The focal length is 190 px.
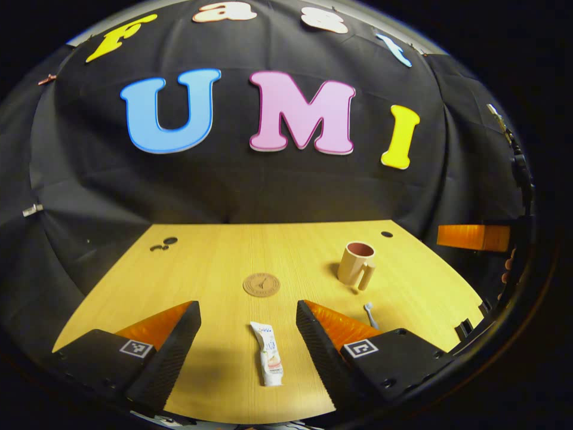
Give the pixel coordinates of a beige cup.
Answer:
(356, 265)

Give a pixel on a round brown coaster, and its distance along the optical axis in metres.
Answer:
(261, 284), 0.431 metres

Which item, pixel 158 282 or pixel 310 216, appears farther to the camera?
pixel 310 216

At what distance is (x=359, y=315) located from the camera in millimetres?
344

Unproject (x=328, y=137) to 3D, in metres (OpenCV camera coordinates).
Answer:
(0.149, -0.286, 0.577)

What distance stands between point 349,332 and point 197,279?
16.70 inches

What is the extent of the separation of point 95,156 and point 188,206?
43.8 cm

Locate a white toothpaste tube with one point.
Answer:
(268, 361)

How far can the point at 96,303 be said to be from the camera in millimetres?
226

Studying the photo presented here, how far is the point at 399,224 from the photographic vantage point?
0.844 meters

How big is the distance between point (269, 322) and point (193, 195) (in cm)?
51.7

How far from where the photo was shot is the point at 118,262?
0.388 meters

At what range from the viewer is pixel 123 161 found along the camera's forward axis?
444 millimetres

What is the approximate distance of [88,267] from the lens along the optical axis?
1.245 feet

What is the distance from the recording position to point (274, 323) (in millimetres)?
322

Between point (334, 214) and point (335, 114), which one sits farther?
point (334, 214)

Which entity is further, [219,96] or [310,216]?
[310,216]

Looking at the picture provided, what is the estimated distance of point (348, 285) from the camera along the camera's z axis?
0.444 m

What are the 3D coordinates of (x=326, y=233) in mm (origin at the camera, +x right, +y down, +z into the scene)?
(151, 78, 704)

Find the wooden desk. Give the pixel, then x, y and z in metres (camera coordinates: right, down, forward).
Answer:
(225, 257), at (-0.172, 0.139, 0.519)

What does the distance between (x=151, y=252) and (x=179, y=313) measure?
505 millimetres
